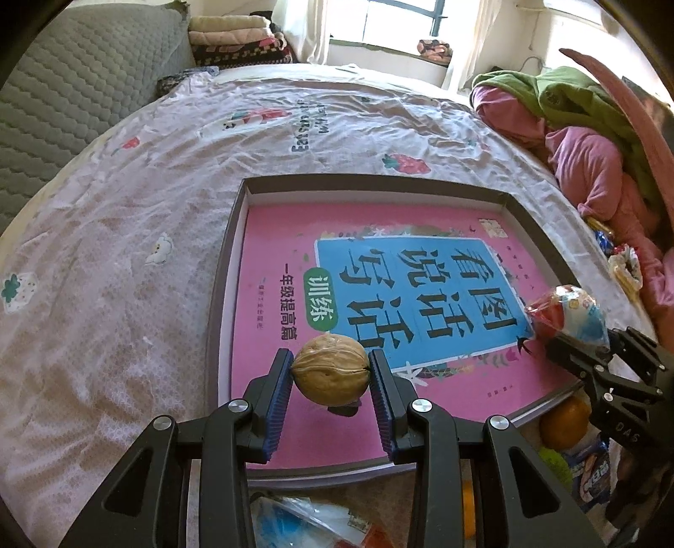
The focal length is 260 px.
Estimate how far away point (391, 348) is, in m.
0.15
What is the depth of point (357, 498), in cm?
10.2
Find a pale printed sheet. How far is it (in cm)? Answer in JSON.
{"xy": [126, 261], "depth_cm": 16.6}
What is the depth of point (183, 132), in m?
0.32
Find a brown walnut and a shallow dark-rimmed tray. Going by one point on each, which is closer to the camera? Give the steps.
Brown walnut: at (330, 369), depth ≈ 10.1 cm
Shallow dark-rimmed tray: at (225, 269), depth ≈ 15.4 cm
Comparison: 10.1 < 15.4
Closer: brown walnut
